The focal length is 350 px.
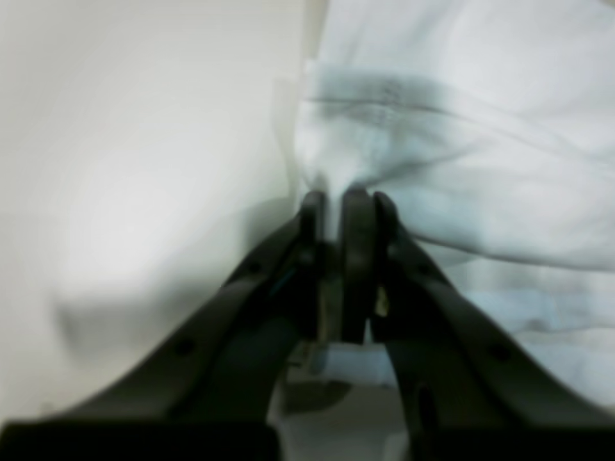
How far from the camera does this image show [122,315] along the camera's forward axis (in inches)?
5.37

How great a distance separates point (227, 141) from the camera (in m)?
0.130

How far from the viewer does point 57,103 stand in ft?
0.404

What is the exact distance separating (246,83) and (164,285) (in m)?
0.080

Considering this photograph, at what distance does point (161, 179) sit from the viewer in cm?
13.0

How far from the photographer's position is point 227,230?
136 mm

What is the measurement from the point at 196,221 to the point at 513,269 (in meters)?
0.130

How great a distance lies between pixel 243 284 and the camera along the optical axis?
8.1 cm

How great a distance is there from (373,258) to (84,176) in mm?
102

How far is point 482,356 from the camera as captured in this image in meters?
0.057

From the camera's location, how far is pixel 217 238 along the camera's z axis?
0.445ft

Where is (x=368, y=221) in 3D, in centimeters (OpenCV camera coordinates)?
(1.7, -0.2, 9.7)

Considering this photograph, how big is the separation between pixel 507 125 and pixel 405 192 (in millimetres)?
49

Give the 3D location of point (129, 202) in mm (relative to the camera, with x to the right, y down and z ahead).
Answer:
(-61, -10, 130)

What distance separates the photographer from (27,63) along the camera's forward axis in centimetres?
12.1

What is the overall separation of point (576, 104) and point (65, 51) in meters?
0.190

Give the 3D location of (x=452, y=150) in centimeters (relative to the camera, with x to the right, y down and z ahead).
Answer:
(5.6, -3.1, 12.9)

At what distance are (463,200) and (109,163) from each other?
5.08 inches
